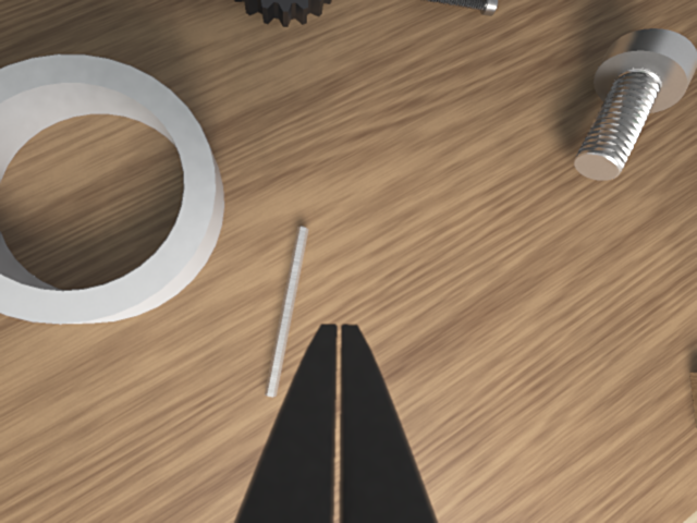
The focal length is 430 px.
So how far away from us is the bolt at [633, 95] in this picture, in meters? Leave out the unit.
0.189

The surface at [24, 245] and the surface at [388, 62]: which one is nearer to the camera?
surface at [24, 245]

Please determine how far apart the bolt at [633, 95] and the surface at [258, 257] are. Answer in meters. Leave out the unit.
0.180

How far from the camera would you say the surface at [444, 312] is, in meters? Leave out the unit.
0.190

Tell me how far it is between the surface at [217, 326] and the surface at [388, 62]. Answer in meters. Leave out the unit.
0.143

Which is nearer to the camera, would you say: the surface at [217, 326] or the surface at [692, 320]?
surface at [217, 326]

